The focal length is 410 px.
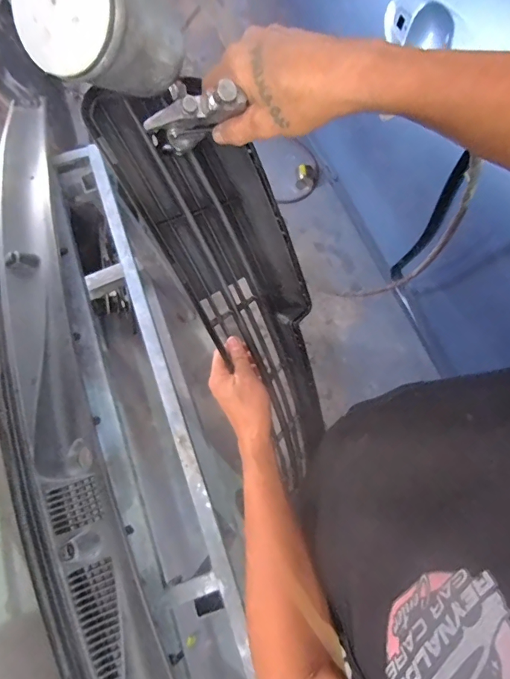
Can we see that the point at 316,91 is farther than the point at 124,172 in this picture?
No

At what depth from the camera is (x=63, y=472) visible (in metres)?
0.640

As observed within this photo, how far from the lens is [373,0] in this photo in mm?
1118

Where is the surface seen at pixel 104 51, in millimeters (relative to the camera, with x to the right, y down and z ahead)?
(-100, -192, 276)

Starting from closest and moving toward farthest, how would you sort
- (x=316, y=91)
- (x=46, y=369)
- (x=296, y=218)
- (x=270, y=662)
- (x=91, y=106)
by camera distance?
(x=316, y=91) → (x=270, y=662) → (x=91, y=106) → (x=46, y=369) → (x=296, y=218)

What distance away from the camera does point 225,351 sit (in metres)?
0.518

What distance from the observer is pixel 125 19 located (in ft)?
0.897

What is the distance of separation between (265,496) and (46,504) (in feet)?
1.184

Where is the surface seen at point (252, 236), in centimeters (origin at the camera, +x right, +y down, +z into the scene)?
(-0.3, -13.3, 53.7)

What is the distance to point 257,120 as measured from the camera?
33.2 centimetres

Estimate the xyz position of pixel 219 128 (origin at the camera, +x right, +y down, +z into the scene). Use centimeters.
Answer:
(-3.2, -19.0, 37.2)

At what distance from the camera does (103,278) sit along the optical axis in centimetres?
115.2

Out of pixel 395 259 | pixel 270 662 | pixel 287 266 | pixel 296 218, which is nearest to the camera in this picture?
pixel 270 662

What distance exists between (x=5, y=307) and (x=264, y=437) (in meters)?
0.539

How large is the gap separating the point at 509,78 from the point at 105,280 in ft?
3.475

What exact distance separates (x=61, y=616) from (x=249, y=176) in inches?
25.46

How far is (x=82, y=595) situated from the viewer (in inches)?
22.58

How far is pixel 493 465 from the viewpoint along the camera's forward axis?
0.831 feet

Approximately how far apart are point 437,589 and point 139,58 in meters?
0.398

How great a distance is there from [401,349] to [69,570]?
4.183 feet

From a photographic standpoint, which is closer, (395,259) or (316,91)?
(316,91)

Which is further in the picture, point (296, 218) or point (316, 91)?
point (296, 218)

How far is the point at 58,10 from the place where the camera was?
0.869 ft
